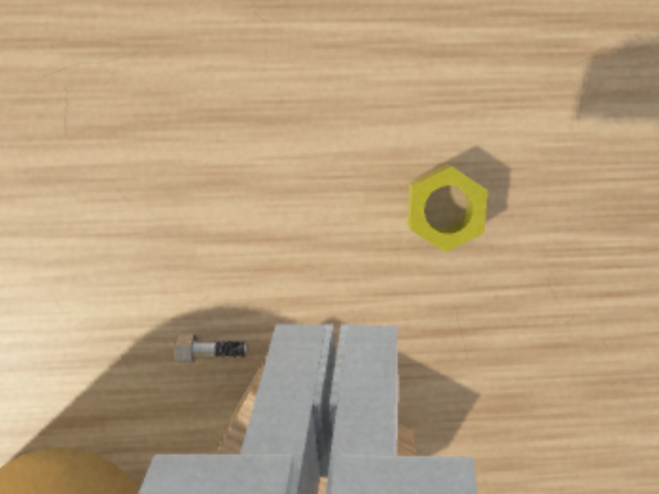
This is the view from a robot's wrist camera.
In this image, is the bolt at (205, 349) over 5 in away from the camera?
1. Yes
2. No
1
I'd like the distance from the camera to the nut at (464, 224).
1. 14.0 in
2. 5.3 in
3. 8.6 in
3
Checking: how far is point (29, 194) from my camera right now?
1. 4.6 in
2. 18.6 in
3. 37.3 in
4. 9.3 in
4
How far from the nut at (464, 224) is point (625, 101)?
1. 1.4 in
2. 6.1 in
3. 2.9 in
3
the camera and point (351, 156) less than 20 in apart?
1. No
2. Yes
2
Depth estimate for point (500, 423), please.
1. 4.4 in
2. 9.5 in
2
